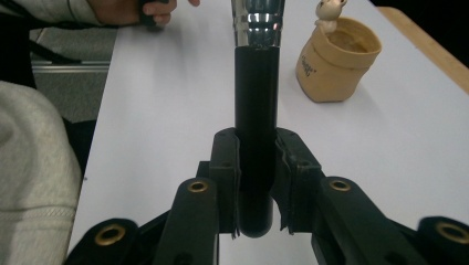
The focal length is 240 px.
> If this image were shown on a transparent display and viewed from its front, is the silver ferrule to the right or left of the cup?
Left.
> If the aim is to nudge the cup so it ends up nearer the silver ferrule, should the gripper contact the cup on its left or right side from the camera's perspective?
Right.
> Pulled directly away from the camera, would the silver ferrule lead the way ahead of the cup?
No.
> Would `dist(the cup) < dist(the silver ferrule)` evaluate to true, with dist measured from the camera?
No.
